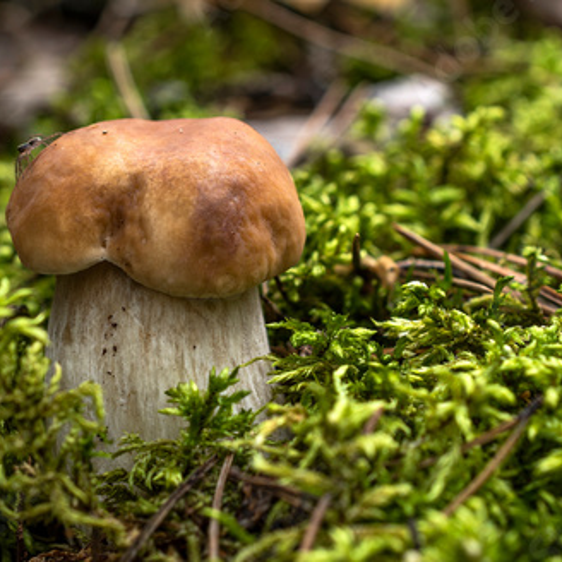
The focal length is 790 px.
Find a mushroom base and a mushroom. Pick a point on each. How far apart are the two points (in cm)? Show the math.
Mushroom base: at (151, 346), depth ≈ 17.3 cm
Mushroom: at (158, 256), depth ≈ 15.9 cm
Gap in the image plane ≈ 2.0 cm
Depth gap = 17.3 - 15.9 = 1.4 cm
Total distance = √(gap in the image plane² + depth gap²) = √(2.0² + 1.4²) = 2.4 cm
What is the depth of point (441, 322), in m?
0.181
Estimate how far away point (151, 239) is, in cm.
16.0
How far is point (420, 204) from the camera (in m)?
0.259
